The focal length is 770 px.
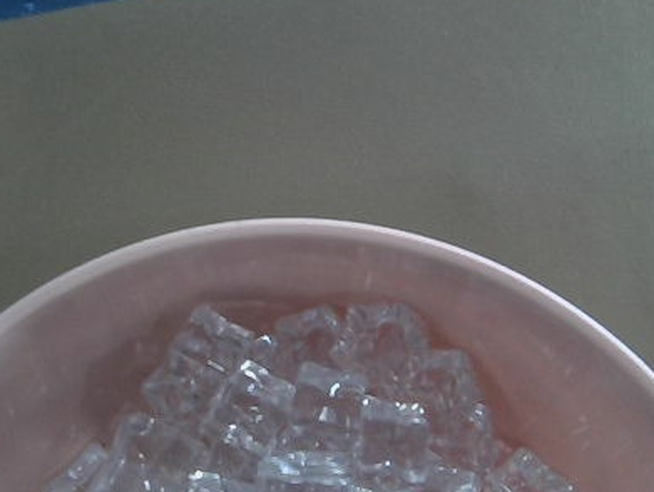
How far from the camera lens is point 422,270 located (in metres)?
0.17

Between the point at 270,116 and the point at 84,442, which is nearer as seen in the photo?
the point at 84,442

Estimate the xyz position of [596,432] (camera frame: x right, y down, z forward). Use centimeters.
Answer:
(6.4, 4.5, 19.0)

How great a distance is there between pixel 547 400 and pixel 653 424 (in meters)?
0.04

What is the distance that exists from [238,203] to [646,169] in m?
0.14

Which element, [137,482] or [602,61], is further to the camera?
[602,61]

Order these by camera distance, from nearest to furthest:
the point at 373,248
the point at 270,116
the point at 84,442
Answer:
the point at 373,248, the point at 84,442, the point at 270,116

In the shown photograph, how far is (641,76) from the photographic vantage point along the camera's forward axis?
0.26 m

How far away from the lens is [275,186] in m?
0.26

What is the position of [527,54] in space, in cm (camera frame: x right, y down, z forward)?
(6.7, -6.4, 26.3)

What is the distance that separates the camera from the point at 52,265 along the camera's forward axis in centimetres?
25.6

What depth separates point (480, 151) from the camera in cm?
26.1

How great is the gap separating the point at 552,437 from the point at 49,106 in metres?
0.19

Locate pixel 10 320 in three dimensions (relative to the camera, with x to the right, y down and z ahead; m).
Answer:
(-0.066, 0.016, 0.157)

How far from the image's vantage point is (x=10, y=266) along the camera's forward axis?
0.26m

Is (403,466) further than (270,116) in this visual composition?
No

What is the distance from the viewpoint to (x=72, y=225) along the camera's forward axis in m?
0.26

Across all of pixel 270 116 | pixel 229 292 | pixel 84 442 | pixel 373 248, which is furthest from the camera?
pixel 270 116

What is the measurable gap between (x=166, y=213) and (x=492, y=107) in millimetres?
115

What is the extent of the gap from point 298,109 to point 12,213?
4.06 inches

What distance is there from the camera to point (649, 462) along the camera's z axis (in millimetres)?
177

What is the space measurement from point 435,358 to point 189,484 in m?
0.07

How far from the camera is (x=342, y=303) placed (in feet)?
0.68
